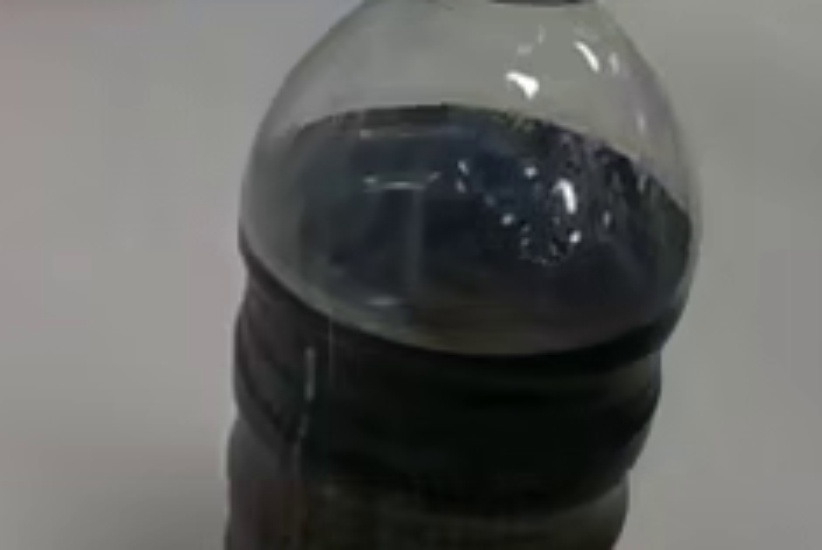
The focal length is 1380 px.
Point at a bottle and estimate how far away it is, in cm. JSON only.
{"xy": [466, 250], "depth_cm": 18.0}
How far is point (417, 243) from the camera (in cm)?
18.1
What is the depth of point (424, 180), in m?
0.18
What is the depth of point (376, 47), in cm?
18.8
